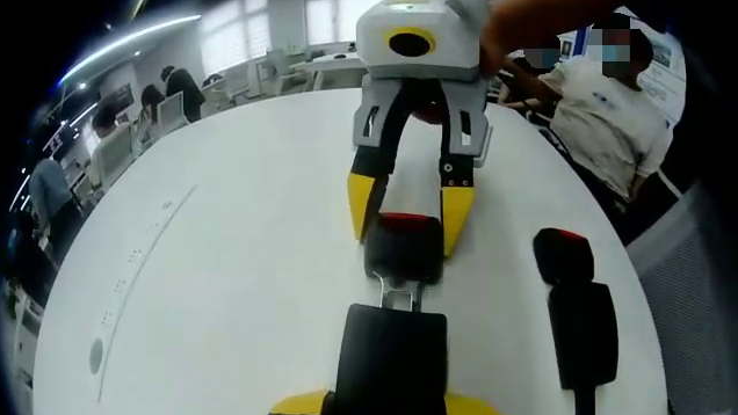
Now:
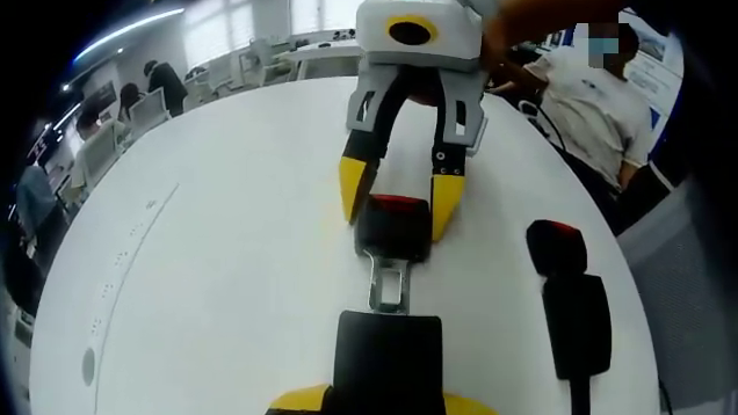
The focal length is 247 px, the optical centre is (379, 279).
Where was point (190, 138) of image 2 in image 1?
[206, 145]
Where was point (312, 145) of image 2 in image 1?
[325, 155]
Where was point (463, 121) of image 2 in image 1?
[468, 130]
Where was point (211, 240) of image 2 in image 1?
[224, 243]
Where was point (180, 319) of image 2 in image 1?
[190, 317]
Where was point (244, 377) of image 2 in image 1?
[249, 375]
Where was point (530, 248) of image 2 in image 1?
[537, 256]
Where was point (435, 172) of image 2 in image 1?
[444, 184]
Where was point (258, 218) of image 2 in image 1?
[270, 224]
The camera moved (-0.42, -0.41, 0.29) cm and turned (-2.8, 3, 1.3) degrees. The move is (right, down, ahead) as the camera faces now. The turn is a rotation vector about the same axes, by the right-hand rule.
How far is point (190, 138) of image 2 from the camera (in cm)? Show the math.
In image 1: (206, 145)
Lens distortion: too large to triangulate
Estimated depth: about 30.1 cm
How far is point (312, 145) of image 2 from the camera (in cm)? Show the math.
In image 1: (325, 155)
Lens distortion: too large to triangulate
Estimated depth: about 25.1 cm
